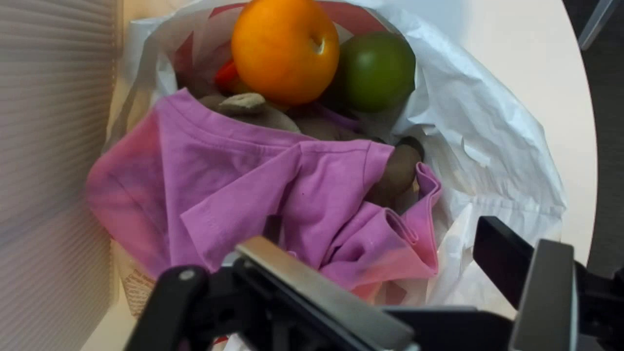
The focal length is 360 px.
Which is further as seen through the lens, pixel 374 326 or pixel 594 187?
pixel 594 187

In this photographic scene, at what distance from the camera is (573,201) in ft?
1.280

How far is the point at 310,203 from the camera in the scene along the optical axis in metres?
0.229

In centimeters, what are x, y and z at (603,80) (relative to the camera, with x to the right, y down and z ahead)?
(94.3, -31.7, 116.4)

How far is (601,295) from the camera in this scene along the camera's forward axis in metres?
0.111

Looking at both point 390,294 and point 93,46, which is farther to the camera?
point 390,294

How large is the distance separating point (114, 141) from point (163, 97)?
5.1 cm

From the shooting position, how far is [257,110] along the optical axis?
23.7 centimetres

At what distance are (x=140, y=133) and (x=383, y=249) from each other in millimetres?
161

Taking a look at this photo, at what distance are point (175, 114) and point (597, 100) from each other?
142.8 cm

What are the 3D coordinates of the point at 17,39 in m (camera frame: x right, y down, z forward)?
(-0.146, -0.068, 0.176)

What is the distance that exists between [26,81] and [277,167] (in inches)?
5.42

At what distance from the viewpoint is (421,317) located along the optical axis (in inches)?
3.55

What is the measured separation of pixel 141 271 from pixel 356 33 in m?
0.273

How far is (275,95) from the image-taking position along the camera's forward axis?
0.810 ft

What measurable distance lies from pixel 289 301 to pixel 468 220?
7.73 inches

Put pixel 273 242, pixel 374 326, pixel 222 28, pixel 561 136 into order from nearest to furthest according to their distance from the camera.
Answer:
pixel 374 326, pixel 273 242, pixel 222 28, pixel 561 136

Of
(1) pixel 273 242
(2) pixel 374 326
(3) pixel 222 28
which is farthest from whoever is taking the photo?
(3) pixel 222 28

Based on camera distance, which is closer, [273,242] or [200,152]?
[273,242]

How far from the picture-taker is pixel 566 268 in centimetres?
10.3

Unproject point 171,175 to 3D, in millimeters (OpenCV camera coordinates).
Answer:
(-84, -1, 211)

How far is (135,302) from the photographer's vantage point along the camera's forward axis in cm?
32.2

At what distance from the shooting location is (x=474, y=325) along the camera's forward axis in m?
0.088
